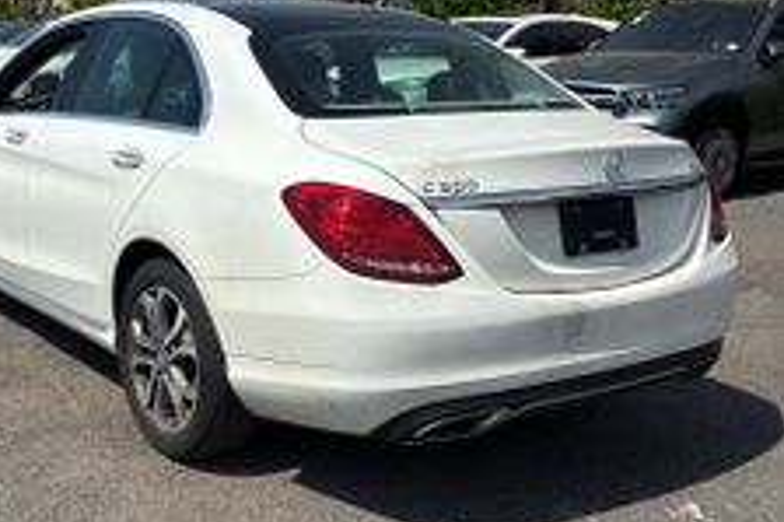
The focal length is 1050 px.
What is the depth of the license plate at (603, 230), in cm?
292.2
